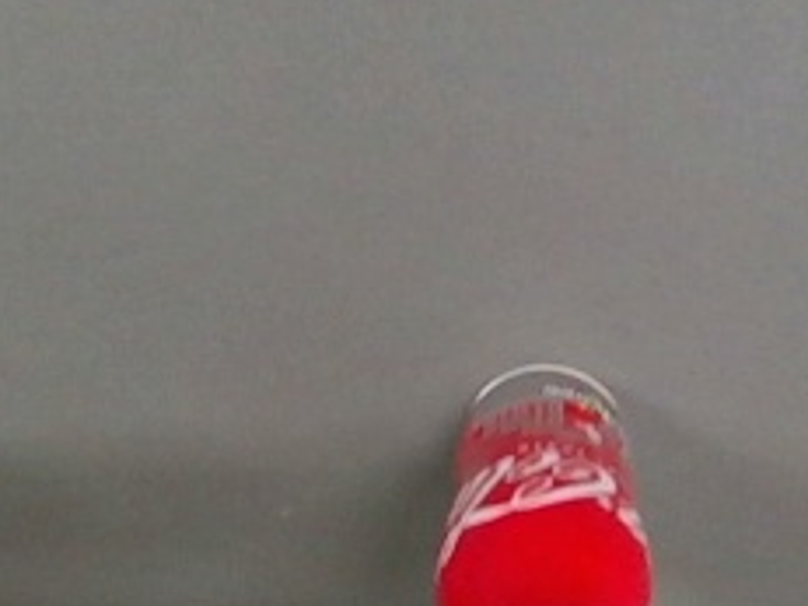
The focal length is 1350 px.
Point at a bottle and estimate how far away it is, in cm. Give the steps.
Location: (547, 562)
Edge pixels: (438, 595), (648, 595)
Size in pixels = 648 - 438 = 210 px
Physical size ~ 4.7 cm
Distance from the camera = focal length * physical size / size in pixels = 1350 * 4.7 / 210 = 30.2 cm
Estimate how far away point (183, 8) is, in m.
0.381
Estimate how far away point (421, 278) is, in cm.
40.6
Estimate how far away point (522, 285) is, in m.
0.407
